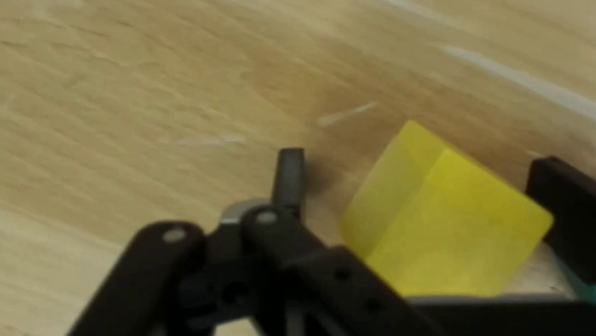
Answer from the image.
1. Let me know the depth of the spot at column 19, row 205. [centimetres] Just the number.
18.0
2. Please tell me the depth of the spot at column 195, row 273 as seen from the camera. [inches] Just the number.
4.3
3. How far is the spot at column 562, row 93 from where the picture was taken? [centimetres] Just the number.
15.2
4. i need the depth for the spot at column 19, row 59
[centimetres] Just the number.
16.9
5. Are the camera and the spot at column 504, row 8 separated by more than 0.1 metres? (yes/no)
Yes
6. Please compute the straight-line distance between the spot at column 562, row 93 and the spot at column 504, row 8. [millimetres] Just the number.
31
